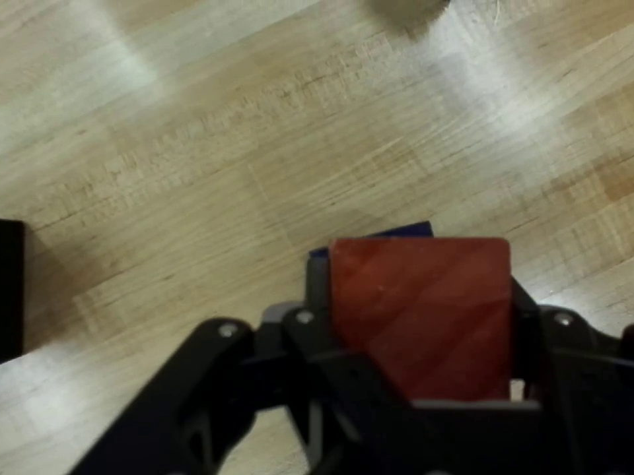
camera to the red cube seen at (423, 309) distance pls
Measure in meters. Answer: Somewhere near 0.129 m.
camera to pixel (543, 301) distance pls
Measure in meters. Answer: Somewhere near 0.244 m.
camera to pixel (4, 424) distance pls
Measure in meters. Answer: Somewhere near 0.238 m.
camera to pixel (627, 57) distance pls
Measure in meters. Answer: Somewhere near 0.246 m.
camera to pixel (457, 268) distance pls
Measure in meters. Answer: Somewhere near 0.130 m.
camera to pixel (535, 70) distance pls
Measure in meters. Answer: Somewhere near 0.245 m.
